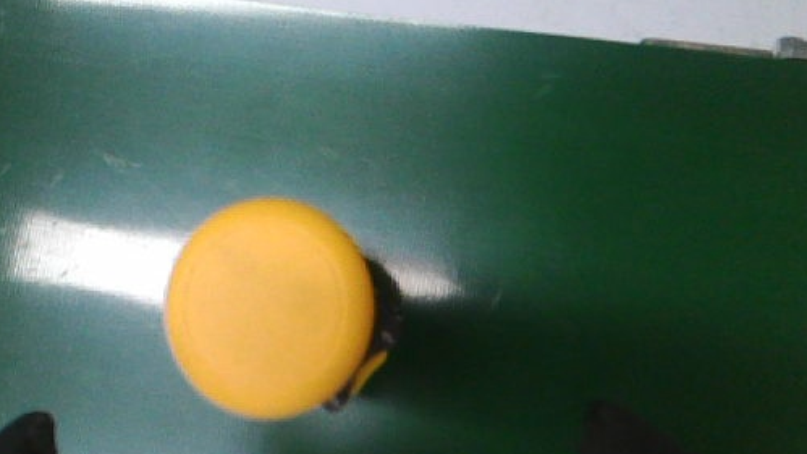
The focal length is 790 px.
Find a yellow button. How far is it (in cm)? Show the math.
Position in the image: (269, 311)
Endpoints: (270, 199), (270, 417)
Size in the image = 417 - 199 = 218 px
Actual size ≈ 3.5 cm
Distance from the camera = focal length × actual size / size in the image = 790 × 3.5 / 218 = 12.7 cm
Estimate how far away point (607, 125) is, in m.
0.21
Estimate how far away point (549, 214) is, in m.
0.21
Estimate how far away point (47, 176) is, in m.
0.23
